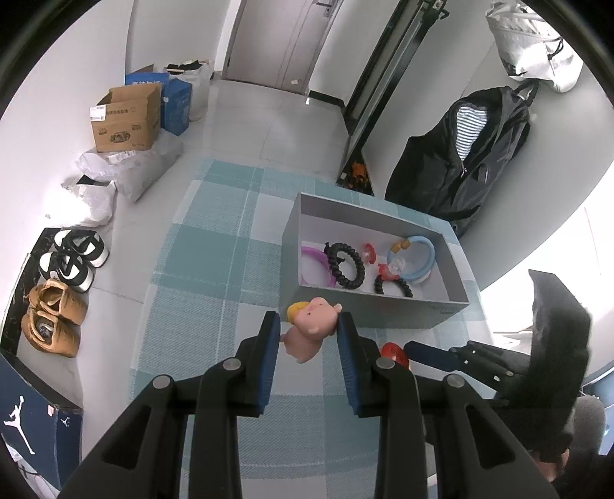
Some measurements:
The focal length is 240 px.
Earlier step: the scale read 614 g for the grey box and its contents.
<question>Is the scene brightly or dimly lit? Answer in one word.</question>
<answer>Brightly</answer>
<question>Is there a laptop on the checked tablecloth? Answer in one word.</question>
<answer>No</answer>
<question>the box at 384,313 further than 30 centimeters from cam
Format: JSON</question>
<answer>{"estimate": false}</answer>
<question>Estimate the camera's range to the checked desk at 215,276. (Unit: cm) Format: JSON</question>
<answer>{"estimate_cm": 20.0}</answer>
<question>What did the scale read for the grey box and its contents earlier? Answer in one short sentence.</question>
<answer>The scale read 614 g.</answer>
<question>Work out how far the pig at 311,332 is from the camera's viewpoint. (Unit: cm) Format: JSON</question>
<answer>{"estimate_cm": 11.4}</answer>
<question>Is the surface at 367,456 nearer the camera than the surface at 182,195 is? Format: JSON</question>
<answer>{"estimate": true}</answer>
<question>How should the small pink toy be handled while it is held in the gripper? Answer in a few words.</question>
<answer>Grip gently, without squeezing hard</answer>
